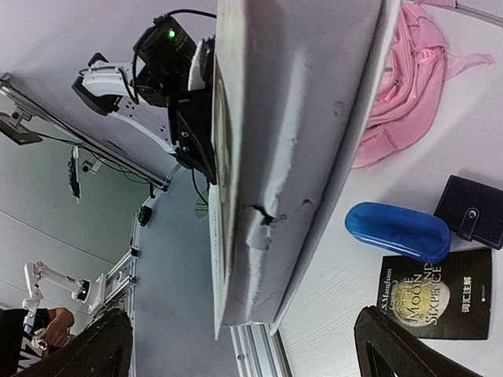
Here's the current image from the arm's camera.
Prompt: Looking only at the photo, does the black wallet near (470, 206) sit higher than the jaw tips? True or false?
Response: True

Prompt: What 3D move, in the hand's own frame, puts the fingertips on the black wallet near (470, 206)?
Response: 0.285 m to the right, then 0.049 m down, then 0.165 m forward

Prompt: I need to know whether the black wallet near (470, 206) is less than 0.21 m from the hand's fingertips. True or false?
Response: False

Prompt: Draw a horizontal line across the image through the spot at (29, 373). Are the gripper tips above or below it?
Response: Above

